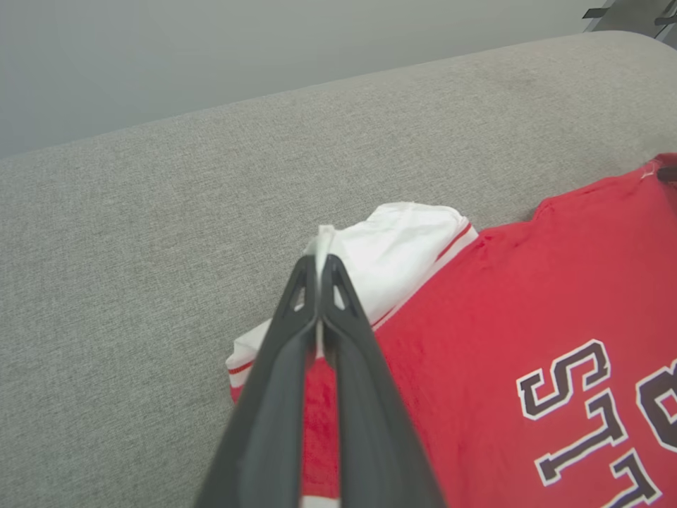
Comparing the point at x=159, y=468 and the point at x=131, y=198, the smaller distance from the camera belongs to the point at x=159, y=468.
The camera's distance to the point at x=472, y=123 comes out to 0.296 meters.
By my estimate, the point at x=197, y=245 is 0.198 meters from the camera.
The point at x=354, y=56 is at a depth of 0.490 meters.
The direct distance between the point at x=197, y=245 and the point at x=619, y=78 works out to 0.479 meters.
Between the point at x=619, y=78 and the point at x=116, y=311, the lens is nearest to the point at x=116, y=311.
